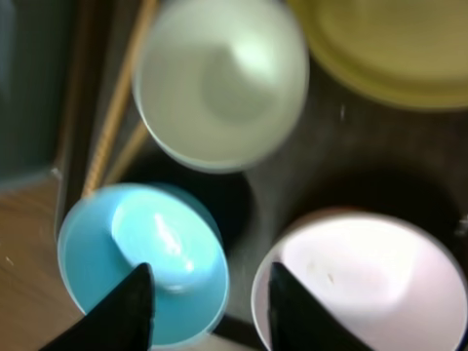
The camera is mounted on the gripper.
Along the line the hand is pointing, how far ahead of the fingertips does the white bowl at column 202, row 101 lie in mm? 90 mm.
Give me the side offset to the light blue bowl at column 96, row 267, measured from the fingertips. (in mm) 87 mm left.
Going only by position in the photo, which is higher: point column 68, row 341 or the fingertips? The fingertips.
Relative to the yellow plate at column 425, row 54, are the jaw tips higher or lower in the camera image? Lower.
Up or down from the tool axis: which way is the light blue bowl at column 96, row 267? Down.
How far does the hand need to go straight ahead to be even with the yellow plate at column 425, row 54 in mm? 132 mm.
